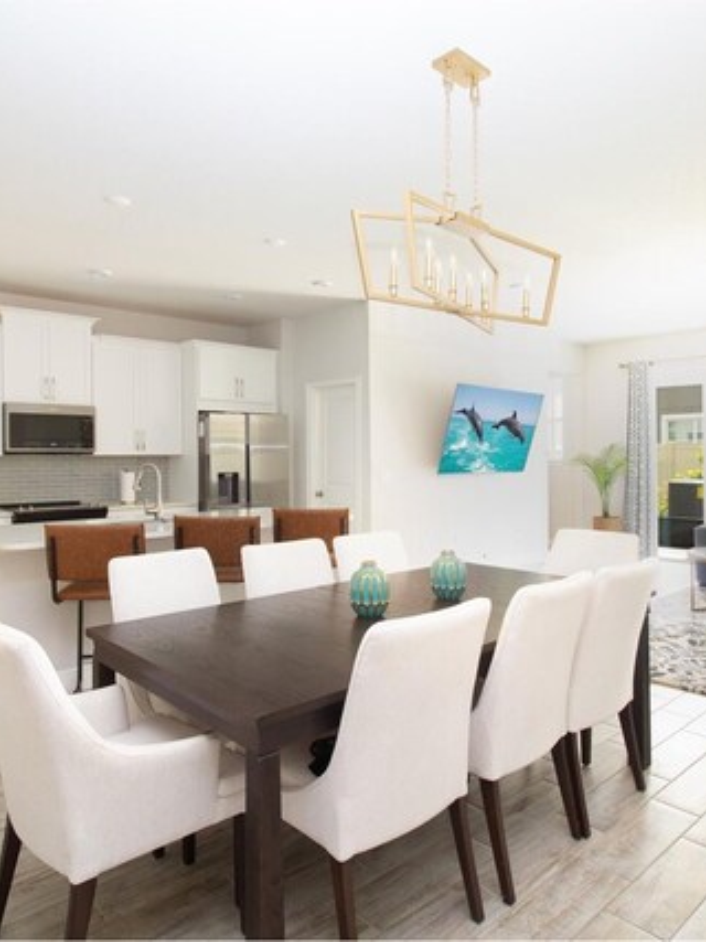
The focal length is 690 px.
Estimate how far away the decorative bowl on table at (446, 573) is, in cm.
272.1
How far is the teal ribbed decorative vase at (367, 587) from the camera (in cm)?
244.5
